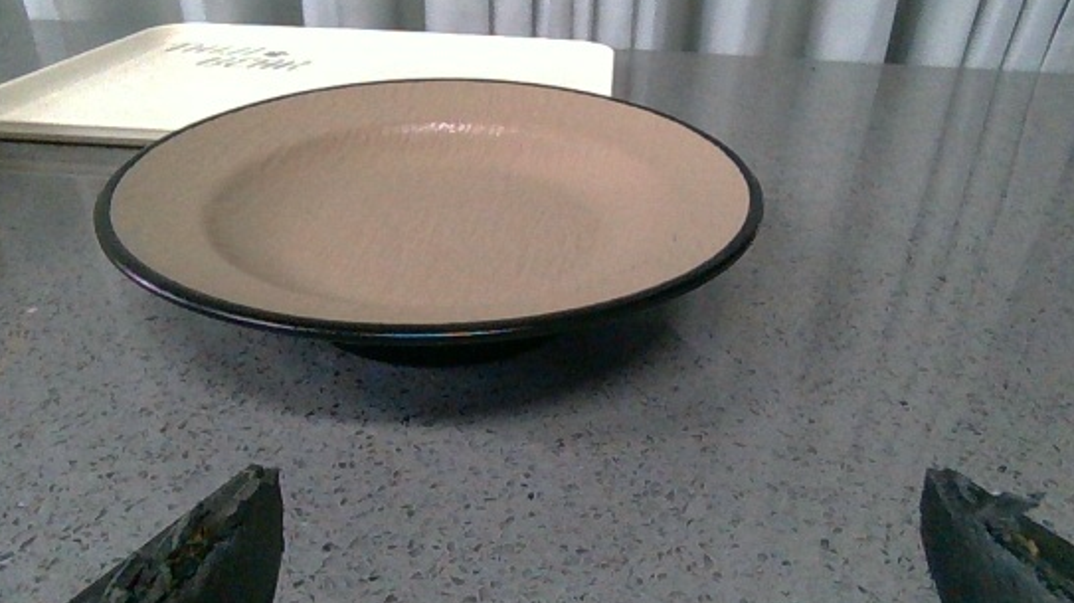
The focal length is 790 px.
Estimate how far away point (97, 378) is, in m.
0.250
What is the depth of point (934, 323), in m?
0.288
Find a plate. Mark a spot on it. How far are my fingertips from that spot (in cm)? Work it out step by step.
Where the fingertips would meet: at (583, 491), depth ≈ 10.0 cm
Plate: at (394, 216), depth ≈ 31.3 cm
Ahead = object depth − fingertip depth = 31.3 − 10.0 = 21.3 cm
Right of the fingertips ≈ -5.8 cm
Down from the fingertips ≈ -6.1 cm
Total distance = √(ahead² + right² + down²) = √(21.3² + (-5.8)² + (-6.1)²) = 22.9 cm
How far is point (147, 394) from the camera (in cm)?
24.2
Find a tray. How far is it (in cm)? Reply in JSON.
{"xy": [161, 78], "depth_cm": 56.9}
